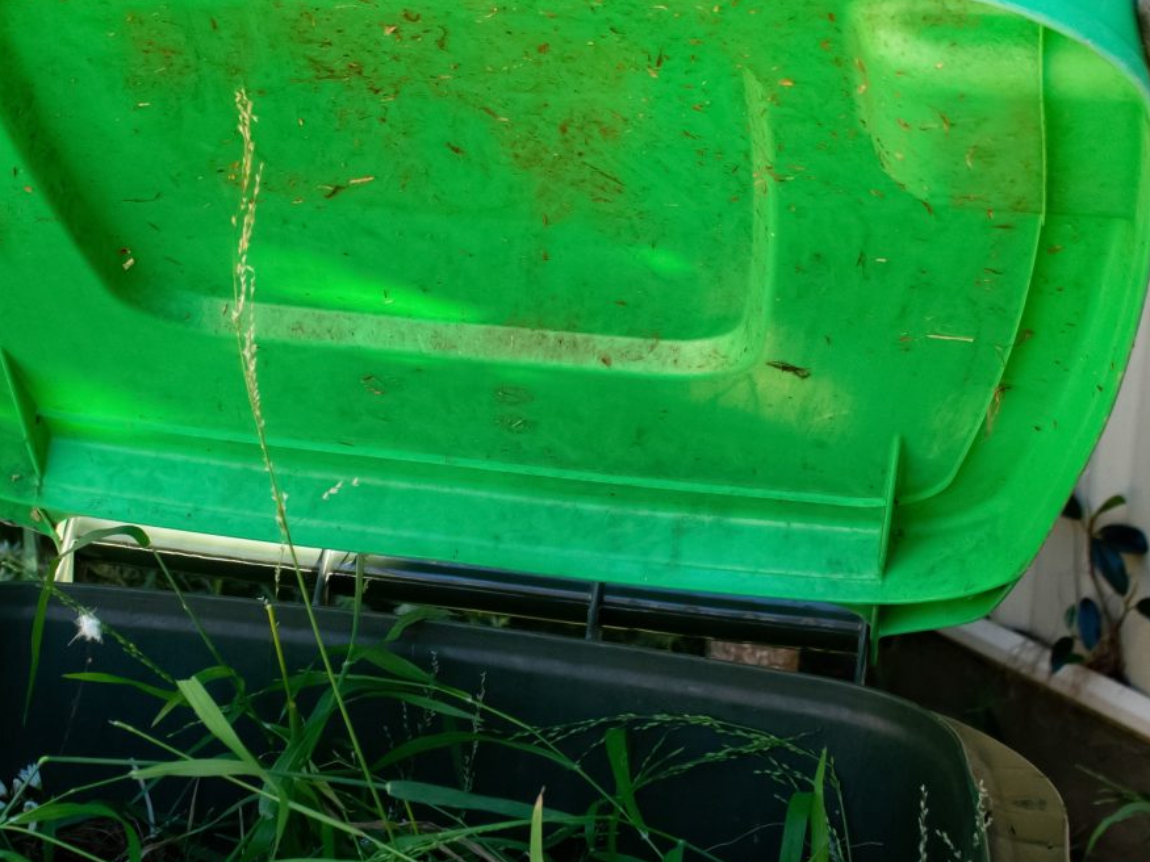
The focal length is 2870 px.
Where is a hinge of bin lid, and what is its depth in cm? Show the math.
Location: (507, 595)
Edge pixels: (57, 535), (872, 643)
Apparent size = √((872 − 57)² + (643 − 535)²) = 822 px
True size ≈ 34.7 cm
Depth = focal length × true size / apparent size = 2870 × 34.7 / 822 = 121.2 cm
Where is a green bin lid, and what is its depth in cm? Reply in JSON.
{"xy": [391, 185], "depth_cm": 102.4}
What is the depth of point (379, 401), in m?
1.149
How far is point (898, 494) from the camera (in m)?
1.136
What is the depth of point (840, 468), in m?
1.129
